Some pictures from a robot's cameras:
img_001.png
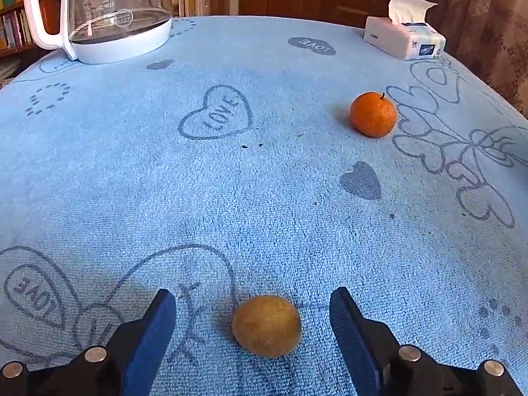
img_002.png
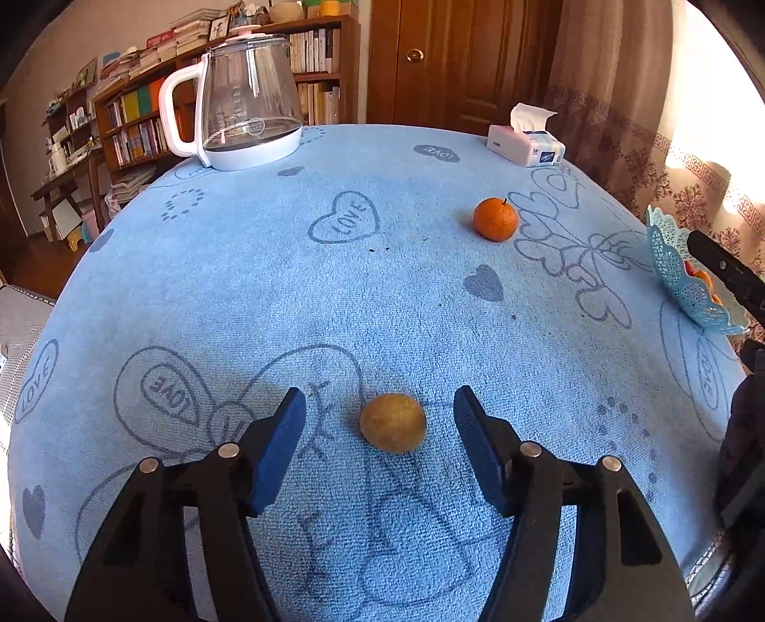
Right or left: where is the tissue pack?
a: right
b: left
a
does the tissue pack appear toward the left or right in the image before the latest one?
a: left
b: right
b
